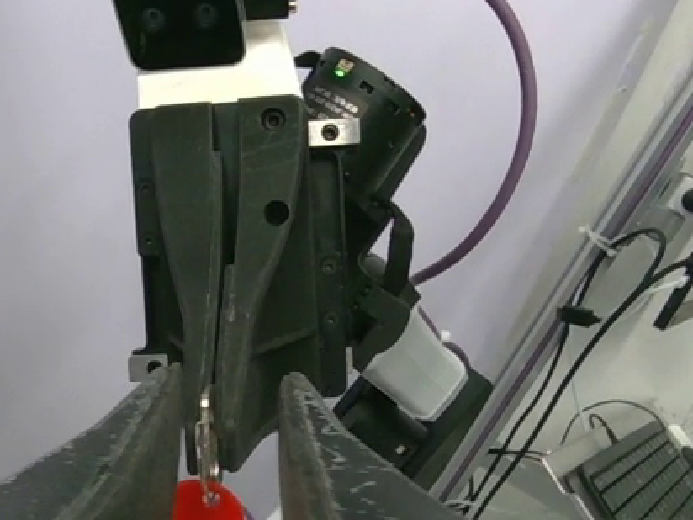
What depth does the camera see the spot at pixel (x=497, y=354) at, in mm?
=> Looks like 867 millimeters.
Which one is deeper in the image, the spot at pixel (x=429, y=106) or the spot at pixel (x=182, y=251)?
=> The spot at pixel (x=429, y=106) is further away.
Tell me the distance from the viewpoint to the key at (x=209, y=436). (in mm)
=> 169 millimeters from the camera.
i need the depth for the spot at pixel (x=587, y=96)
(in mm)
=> It's roughly 799 millimeters from the lens.
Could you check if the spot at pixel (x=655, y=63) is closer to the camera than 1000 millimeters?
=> yep
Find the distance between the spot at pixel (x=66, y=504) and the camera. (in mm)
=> About 76 millimeters from the camera.
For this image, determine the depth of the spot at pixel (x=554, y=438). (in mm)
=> The spot at pixel (x=554, y=438) sits about 774 millimeters away.
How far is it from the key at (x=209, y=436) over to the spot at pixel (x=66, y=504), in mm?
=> Close to 94 millimeters.
